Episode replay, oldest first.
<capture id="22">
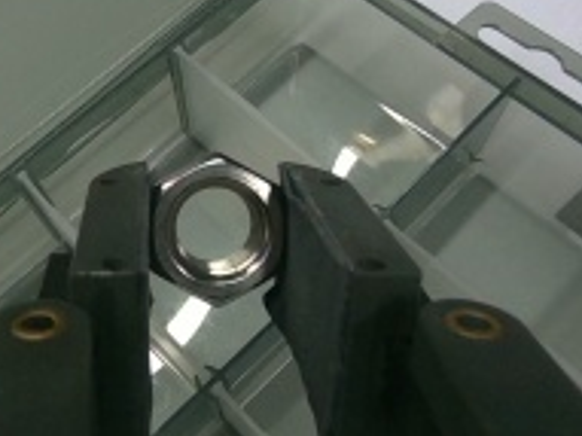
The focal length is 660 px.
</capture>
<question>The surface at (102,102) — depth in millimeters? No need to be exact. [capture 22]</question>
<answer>About 153 mm.</answer>
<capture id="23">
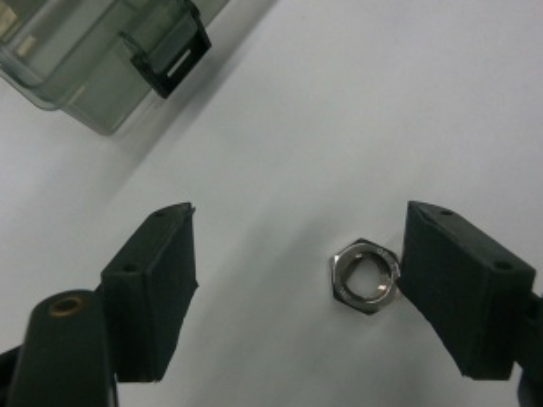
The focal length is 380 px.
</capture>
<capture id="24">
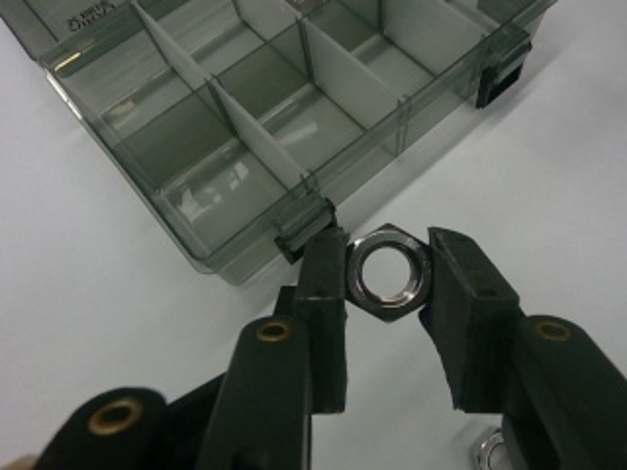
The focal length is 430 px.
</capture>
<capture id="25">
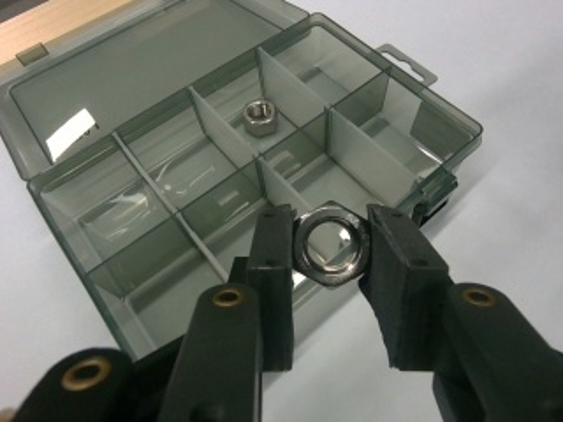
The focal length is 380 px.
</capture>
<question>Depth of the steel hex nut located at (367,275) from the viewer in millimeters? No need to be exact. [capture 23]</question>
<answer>About 126 mm.</answer>
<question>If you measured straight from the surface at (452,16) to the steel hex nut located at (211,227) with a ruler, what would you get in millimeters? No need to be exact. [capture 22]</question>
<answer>About 103 mm.</answer>
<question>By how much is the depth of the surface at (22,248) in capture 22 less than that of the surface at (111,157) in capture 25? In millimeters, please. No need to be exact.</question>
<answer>47 mm.</answer>
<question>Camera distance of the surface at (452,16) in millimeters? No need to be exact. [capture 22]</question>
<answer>About 214 mm.</answer>
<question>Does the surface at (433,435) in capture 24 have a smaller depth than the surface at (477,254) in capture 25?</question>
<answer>Yes.</answer>
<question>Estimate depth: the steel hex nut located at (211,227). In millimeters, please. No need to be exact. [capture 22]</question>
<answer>About 175 mm.</answer>
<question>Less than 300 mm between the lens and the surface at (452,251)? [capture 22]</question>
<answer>Yes.</answer>
